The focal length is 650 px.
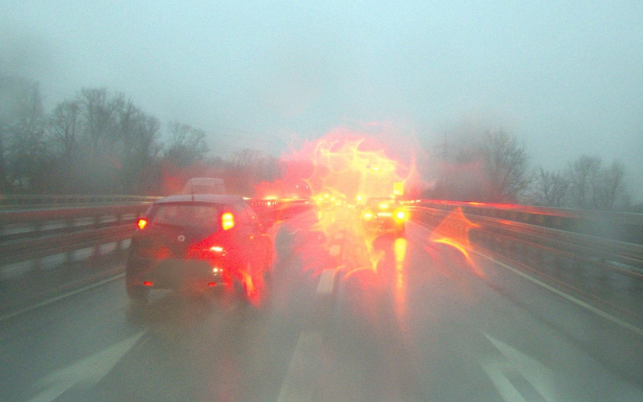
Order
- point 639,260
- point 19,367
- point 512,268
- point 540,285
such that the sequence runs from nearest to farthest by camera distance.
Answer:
point 19,367 < point 639,260 < point 540,285 < point 512,268

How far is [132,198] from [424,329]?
3635 millimetres

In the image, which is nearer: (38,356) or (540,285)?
(38,356)

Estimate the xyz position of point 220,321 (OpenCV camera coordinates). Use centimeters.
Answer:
(-116, 132, 757)

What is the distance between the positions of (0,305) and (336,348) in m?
4.61

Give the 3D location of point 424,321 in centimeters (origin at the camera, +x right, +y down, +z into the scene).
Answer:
(124, 137, 774)

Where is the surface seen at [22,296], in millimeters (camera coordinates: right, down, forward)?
(-4002, 1216, 8909)

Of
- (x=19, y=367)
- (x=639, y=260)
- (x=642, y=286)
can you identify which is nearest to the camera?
(x=19, y=367)

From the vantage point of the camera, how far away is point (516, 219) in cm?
1795

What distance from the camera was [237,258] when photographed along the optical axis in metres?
7.78

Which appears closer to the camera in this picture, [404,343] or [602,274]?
[404,343]

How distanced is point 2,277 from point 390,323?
246 inches

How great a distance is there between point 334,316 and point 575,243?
594 centimetres

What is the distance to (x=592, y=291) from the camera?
9750mm

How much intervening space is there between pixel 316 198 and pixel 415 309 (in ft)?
187

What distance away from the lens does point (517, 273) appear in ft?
41.7

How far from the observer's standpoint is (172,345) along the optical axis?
24.4ft

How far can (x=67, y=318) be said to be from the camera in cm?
726

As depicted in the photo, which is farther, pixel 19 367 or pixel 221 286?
pixel 221 286

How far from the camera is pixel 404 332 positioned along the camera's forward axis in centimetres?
720

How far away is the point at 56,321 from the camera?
7084 millimetres

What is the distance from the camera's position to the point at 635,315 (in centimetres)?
797

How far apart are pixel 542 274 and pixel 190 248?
7194 mm
